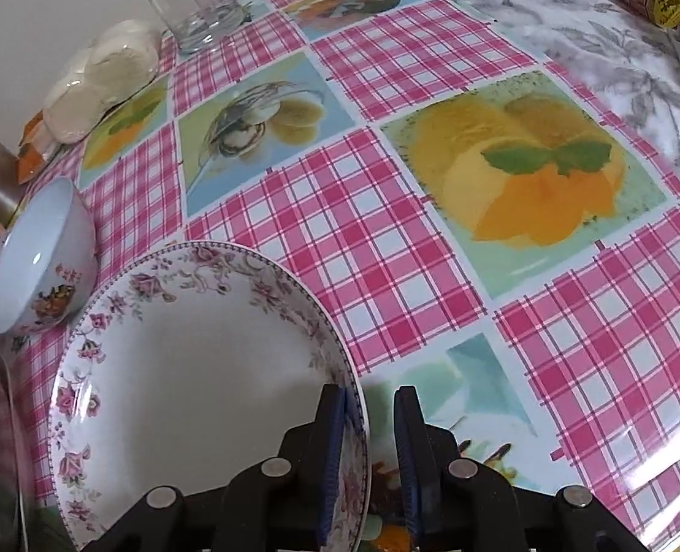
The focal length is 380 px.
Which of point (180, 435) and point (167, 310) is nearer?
point (180, 435)

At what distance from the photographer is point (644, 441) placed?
9.7 cm

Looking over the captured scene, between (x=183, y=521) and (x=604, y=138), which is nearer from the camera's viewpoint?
(x=183, y=521)

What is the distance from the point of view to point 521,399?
123 mm

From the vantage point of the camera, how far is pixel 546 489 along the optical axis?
10.5 centimetres

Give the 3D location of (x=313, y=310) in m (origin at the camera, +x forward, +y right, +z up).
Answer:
(0.135, -0.009, -0.013)

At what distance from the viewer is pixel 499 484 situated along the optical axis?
6.6 cm

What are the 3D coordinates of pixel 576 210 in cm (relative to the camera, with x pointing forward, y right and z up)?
(14.6, 10.7, 3.2)

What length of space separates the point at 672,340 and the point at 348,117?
8.00 inches

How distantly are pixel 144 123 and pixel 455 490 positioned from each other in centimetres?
35.0

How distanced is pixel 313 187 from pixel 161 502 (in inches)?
6.37

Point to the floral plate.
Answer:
[198,374]

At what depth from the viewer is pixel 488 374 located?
131 millimetres

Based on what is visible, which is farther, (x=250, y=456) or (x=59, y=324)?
(x=59, y=324)

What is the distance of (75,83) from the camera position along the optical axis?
28.7 centimetres

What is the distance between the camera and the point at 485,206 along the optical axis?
16.0 cm

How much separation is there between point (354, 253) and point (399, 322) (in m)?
0.039

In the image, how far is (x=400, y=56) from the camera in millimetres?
224
